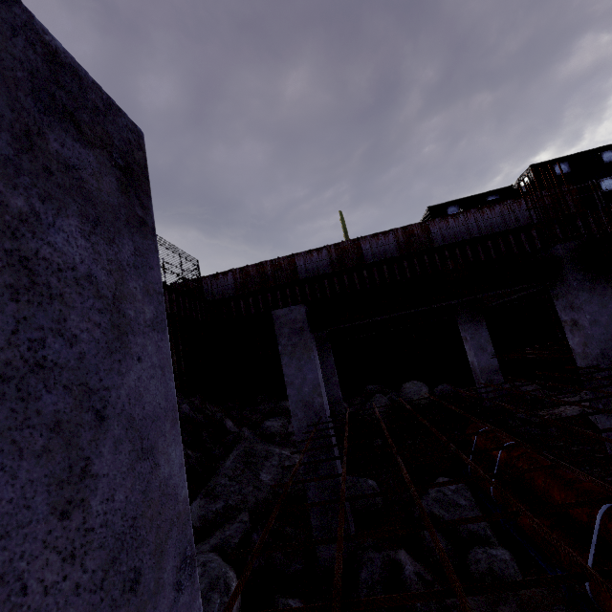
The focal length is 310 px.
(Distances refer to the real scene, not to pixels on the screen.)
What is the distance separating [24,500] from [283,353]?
195 inches

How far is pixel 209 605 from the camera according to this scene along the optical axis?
3895 millimetres

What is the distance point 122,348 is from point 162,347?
0.62 ft

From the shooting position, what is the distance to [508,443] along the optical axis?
654 centimetres

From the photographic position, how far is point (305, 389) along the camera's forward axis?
5.33 meters

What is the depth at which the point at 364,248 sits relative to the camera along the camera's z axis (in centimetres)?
1800

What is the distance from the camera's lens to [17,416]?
573 mm

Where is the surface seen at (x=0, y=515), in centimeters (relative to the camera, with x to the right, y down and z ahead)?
(-51, 35, 51)

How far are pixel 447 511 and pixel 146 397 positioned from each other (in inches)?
271

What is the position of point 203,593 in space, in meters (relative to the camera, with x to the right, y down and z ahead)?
(-1.36, 3.79, 4.04)

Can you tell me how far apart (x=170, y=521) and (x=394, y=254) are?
18007 mm

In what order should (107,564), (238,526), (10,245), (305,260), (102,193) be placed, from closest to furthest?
(10,245) < (107,564) < (102,193) < (238,526) < (305,260)

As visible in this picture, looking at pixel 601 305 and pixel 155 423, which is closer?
pixel 155 423

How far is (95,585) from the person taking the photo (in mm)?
644

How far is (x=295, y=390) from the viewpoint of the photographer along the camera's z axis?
17.6ft

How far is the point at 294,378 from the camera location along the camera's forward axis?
17.7 ft

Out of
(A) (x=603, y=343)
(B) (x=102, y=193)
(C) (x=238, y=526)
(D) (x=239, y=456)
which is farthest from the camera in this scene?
(D) (x=239, y=456)

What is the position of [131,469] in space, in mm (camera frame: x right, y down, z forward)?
(-462, 431, 810)

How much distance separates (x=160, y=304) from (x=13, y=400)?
0.57 m

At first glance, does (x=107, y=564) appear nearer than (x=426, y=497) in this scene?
Yes

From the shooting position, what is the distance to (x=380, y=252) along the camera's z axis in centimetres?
1781

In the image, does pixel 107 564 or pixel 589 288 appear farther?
pixel 589 288

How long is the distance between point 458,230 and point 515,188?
8817mm
